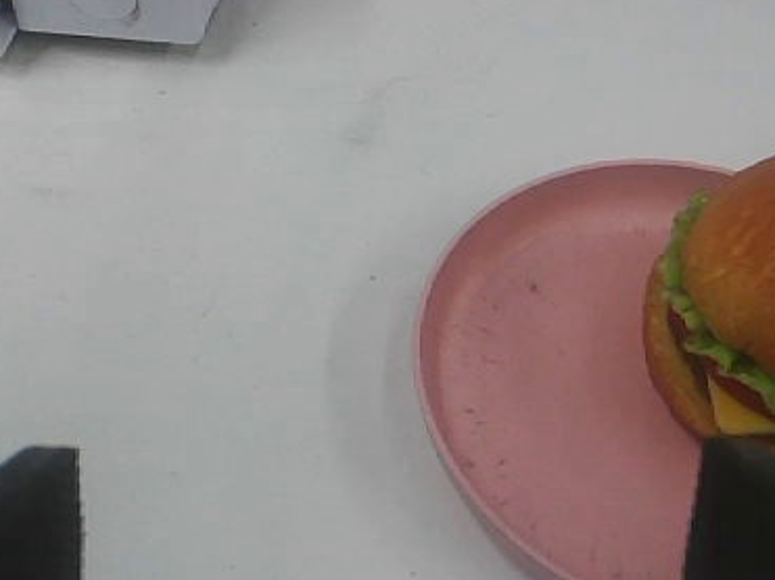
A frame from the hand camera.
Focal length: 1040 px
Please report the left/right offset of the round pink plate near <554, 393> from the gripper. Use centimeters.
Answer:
7.1 to the right
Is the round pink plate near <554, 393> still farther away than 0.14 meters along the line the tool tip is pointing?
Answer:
yes
